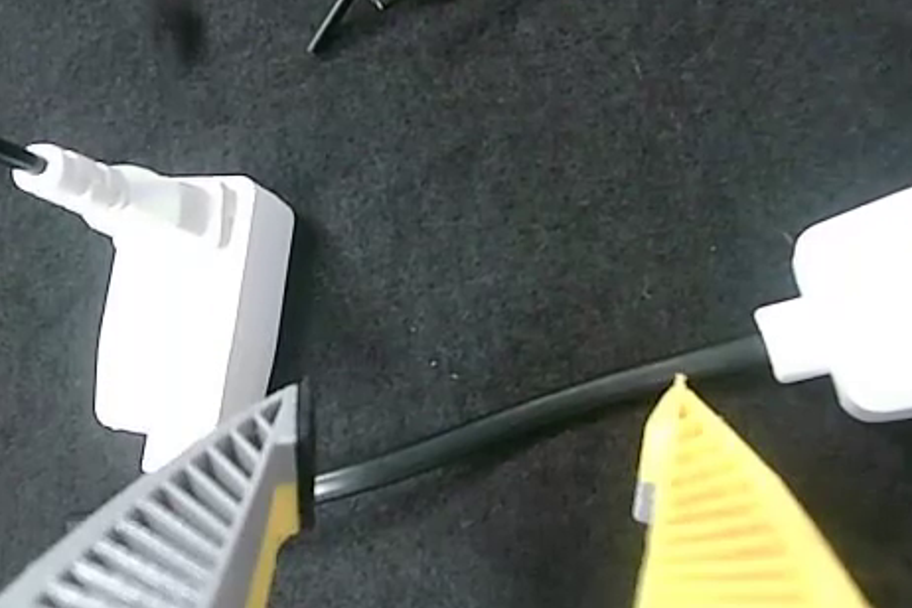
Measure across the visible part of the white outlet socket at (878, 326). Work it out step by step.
Physical size: about 3.0 cm
Edge pixels: (878, 200), (878, 421)
Size in the image = 421 - 200 = 221 px
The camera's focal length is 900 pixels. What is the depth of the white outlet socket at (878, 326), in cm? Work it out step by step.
Depth = focal length * physical size / size in the image = 900 * 3.0 / 221 = 12.2 cm
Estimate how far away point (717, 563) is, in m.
0.095
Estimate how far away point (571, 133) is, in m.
0.163
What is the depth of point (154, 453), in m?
0.161
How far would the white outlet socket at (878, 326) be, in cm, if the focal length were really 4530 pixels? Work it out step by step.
Depth = focal length * physical size / size in the image = 4530 * 3.0 / 221 = 61.5 cm
